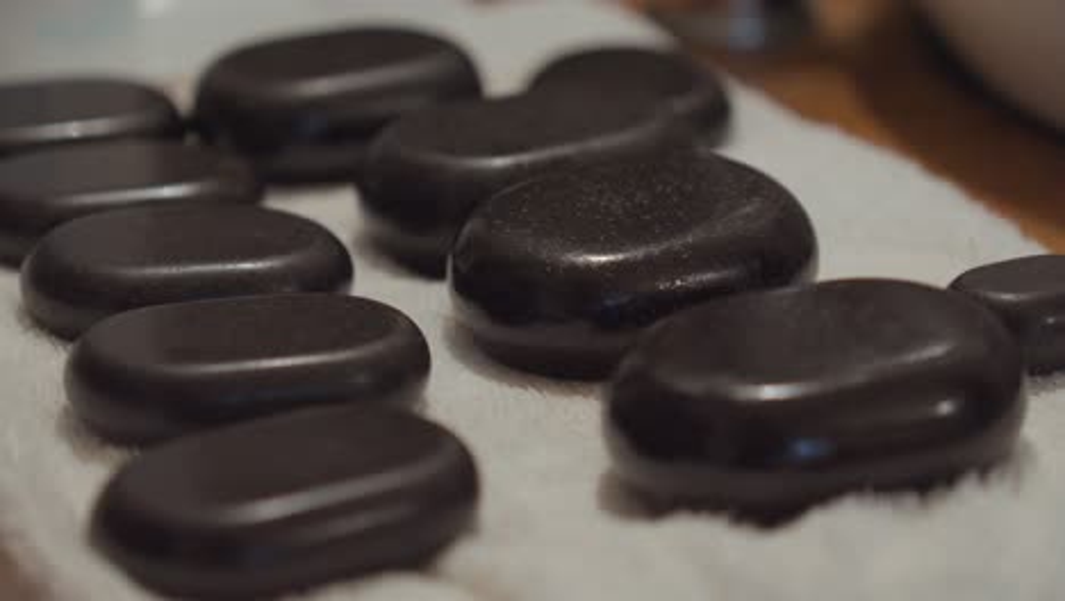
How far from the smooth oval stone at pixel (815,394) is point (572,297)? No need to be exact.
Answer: Straight-line distance, point (572,297) to the smooth oval stone at pixel (815,394): 7 cm.
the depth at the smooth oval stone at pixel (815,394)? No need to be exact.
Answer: Judging by eye, the smooth oval stone at pixel (815,394) is 48 cm from the camera.
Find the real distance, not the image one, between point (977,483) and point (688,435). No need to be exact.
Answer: Between point (977,483) and point (688,435), the distance is 6 cm.
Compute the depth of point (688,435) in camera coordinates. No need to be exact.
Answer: In this image, the depth of point (688,435) is roughly 48 cm.
